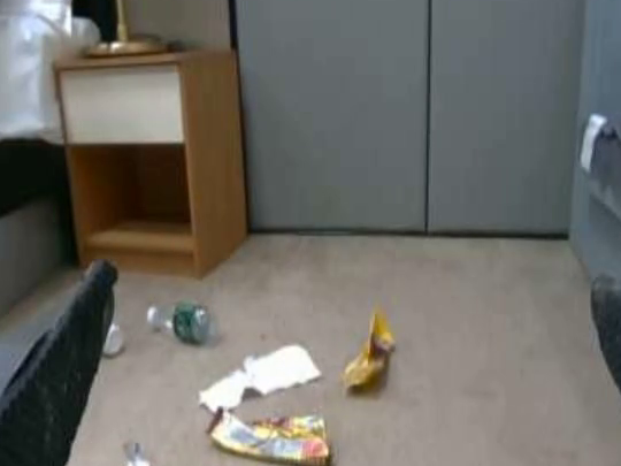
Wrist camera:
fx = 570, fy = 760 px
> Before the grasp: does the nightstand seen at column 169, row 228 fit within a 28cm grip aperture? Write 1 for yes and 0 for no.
0
